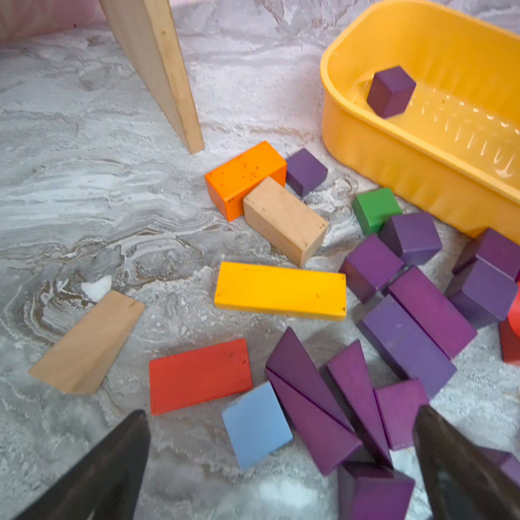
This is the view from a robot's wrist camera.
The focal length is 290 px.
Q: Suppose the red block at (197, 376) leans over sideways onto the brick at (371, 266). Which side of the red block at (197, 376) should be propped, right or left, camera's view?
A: right
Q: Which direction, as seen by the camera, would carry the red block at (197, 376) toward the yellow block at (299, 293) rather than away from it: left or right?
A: right
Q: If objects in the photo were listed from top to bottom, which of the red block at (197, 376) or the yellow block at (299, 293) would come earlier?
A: the yellow block
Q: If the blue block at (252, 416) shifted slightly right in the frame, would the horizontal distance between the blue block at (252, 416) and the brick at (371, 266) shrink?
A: yes
